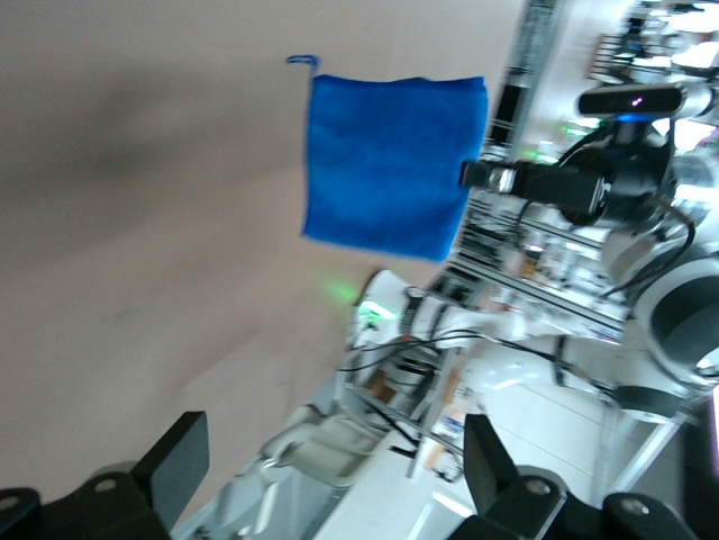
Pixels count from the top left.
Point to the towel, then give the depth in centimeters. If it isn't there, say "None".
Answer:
(388, 163), 38.7 cm
